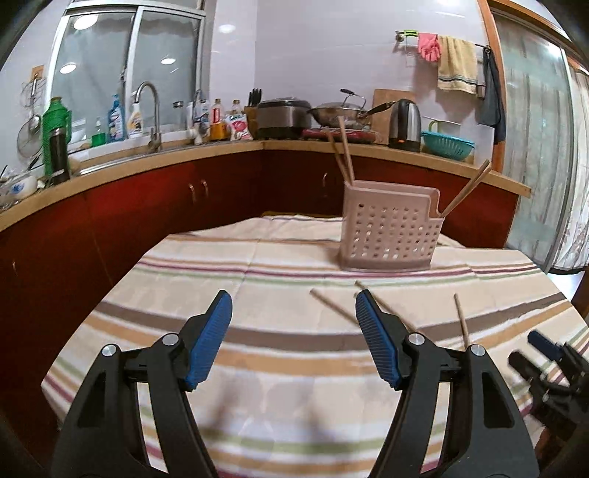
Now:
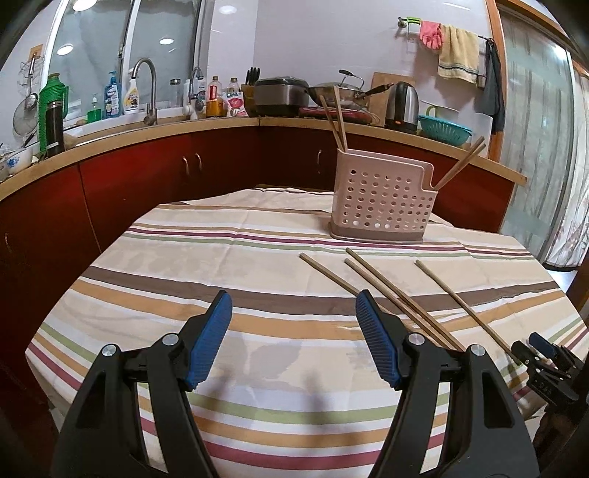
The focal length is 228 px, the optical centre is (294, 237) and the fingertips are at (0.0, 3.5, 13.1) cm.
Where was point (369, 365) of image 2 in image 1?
[379, 399]
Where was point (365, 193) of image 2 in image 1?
[373, 226]
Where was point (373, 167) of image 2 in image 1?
[381, 200]
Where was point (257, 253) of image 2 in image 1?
[268, 290]
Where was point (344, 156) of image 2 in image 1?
[351, 191]
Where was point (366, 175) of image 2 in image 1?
[374, 208]
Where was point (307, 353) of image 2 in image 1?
[318, 389]
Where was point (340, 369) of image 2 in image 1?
[351, 403]
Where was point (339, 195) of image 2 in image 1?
[348, 228]
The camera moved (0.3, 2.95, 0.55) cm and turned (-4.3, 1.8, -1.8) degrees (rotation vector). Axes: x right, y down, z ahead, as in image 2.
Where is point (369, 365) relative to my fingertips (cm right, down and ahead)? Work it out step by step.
Match in image 1: (379, 399)
Lens distortion: too large to triangulate
Depth ≈ 18.4 cm
Right of the camera ≈ 7.1 cm
Down from the camera ≈ 12.3 cm
Offset = (right, down, depth) - fingertips = (7.1, 12.3, 18.4) - (0.0, 3.5, 13.1) = (7.1, 8.8, 5.3) cm
Would closing now pinch that exact spot? no
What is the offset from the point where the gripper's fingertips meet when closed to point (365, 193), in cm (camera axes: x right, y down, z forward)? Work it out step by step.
Match in image 1: (373, 226)
Lens distortion: too large to triangulate
Depth ≈ 34.2 cm
Right of the camera ≈ 11.2 cm
Down from the camera ≈ -6.8 cm
Offset = (right, down, depth) - fingertips = (11.2, -6.8, 34.2) - (0.0, 3.5, 13.1) = (11.2, -10.3, 21.1) cm
Would closing now pinch that exact spot? no
